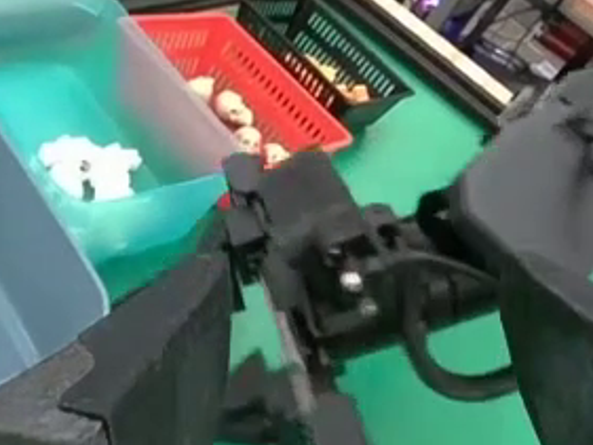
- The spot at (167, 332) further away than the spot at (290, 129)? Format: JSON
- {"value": false}
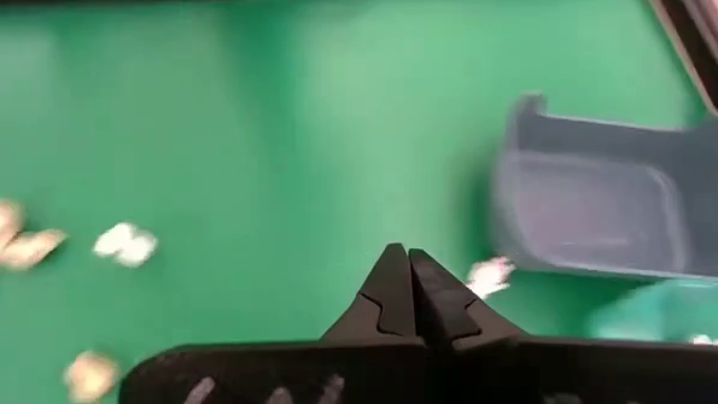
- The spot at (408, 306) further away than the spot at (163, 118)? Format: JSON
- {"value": false}
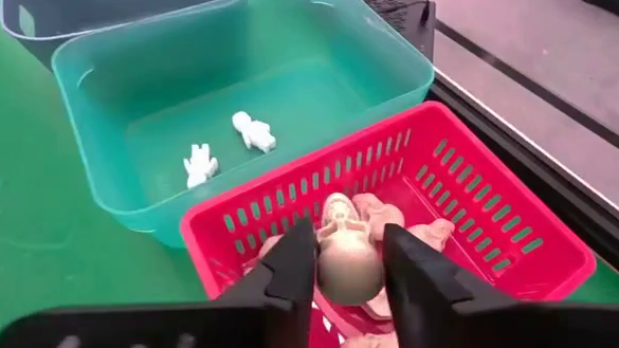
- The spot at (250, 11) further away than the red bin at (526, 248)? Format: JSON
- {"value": true}
